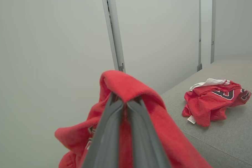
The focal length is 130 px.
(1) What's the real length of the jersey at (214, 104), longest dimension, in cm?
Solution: 19.5 centimetres.
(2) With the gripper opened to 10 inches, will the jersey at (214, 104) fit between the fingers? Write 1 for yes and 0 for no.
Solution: 1
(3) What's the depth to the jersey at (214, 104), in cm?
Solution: 41.6 centimetres.
